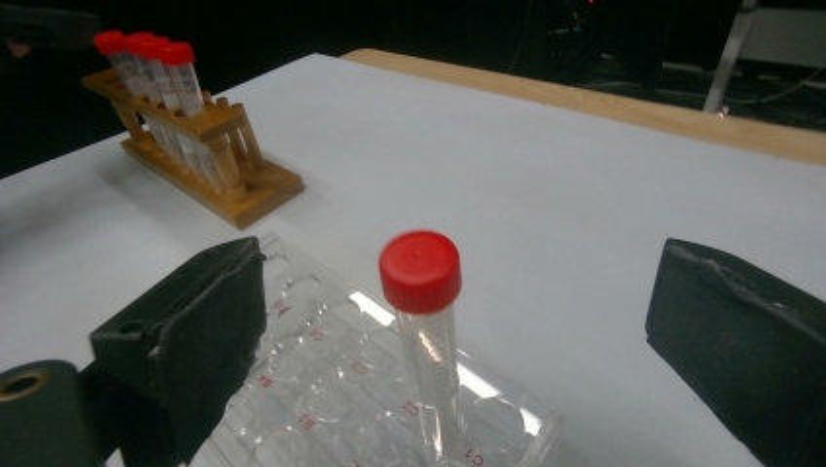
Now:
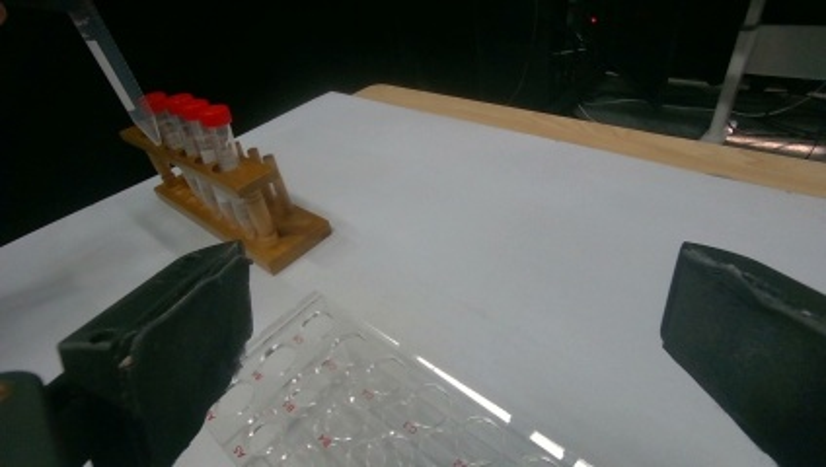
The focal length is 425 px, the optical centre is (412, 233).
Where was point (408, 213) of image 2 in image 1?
[385, 171]
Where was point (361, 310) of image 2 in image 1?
[329, 265]
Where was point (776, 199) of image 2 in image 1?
[763, 164]
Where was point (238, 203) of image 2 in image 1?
[203, 152]
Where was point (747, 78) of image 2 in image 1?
[740, 64]
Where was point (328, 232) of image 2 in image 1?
[299, 189]
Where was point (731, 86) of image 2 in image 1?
[725, 70]
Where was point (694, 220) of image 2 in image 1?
[679, 183]
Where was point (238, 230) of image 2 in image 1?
[205, 184]
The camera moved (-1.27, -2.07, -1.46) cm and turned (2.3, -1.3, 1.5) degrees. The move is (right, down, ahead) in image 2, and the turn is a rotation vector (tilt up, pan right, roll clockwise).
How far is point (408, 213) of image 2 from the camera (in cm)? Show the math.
Same point in image 1: (385, 171)
Lens distortion: small
Corrected for the turn = (385, 171) rotated by (-2.3, 1.3, -1.5) degrees = (393, 189)
Disparity in y = 189 − 213 = -24 px
Pixels from centre = 189 − 233 = -44 px
Depth = (focal length × move down − pixels from centre × move ahead) / disparity = (425 × (-2.07) − (-44) × (-1.46)) / (-24) = (-879.75 − 64.24) / (-24) = -943.99 / (-24) = 39.3 cm
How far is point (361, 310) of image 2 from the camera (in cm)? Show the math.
Same point in image 1: (329, 265)
Lens distortion: small
Corrected for the turn = (329, 265) rotated by (-2.3, 1.3, -1.5) degrees = (340, 284)
Disparity in y = 284 − 310 = -26 px
Pixels from centre = 284 − 233 = 51 px
Depth = (focal length × move down − pixels from centre × move ahead) / disparity = (425 × (-2.07) − 51 × (-1.46)) / (-26) = (-879.75 − (-74.46)) / (-26) = -805.29 / (-26) = 31.0 cm
